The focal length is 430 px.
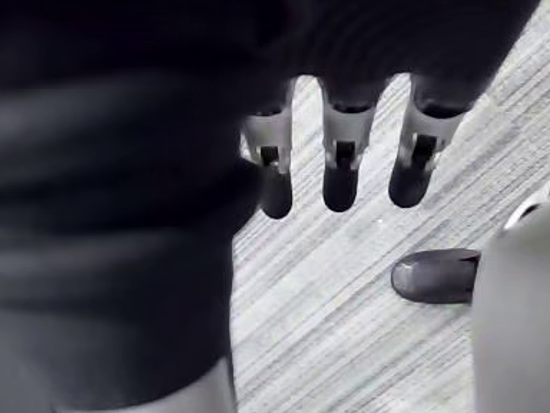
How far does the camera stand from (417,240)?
1.921 ft

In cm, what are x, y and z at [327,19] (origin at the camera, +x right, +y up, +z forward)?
(0.8, 2.8, 7.0)

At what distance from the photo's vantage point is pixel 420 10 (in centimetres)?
7.0

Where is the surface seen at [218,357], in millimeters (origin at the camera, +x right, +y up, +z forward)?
(-10, -26, 71)

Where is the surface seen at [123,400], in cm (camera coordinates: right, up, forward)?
(-2.3, -3.0, 6.5)

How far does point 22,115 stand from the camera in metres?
0.049

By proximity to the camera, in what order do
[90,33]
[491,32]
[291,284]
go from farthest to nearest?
[291,284] → [491,32] → [90,33]

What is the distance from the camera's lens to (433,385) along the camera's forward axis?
540mm

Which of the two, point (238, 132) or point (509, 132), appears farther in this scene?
point (509, 132)

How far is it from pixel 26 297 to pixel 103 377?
16 mm

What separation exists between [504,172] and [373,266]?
0.701ft

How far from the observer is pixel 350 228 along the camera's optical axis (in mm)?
631

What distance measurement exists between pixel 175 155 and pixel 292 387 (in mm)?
638

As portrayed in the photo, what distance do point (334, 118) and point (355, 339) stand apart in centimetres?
52.4

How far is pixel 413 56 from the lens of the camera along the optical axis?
8.0cm

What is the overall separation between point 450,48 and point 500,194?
21.28 inches

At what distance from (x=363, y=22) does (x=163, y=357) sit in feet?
0.199

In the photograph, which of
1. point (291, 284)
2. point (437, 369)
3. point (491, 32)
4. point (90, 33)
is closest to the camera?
point (90, 33)

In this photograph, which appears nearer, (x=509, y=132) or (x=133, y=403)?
(x=133, y=403)

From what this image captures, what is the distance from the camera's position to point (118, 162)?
0.053 metres

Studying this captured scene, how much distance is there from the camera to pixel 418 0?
0.068 m

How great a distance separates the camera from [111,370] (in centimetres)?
6.3

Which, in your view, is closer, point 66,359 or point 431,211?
point 66,359
